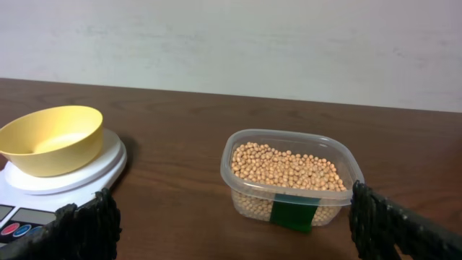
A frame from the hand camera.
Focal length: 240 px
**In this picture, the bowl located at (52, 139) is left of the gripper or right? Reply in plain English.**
To grasp the bowl located at (52, 139), the jaws have to slide left.

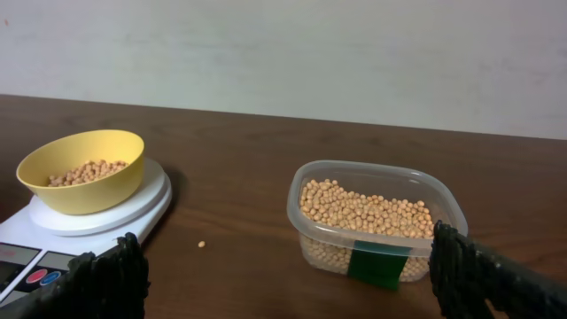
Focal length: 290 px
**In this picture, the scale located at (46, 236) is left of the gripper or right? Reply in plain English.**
To grasp the scale located at (46, 236), the jaws have to slide left.

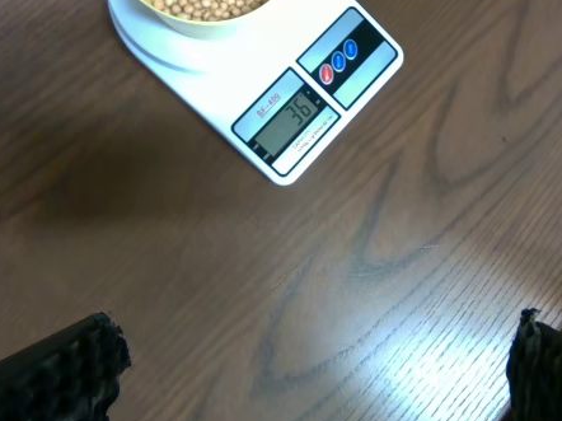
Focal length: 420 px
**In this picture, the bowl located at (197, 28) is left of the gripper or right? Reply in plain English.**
To grasp the bowl located at (197, 28), the jaws have to slide left.

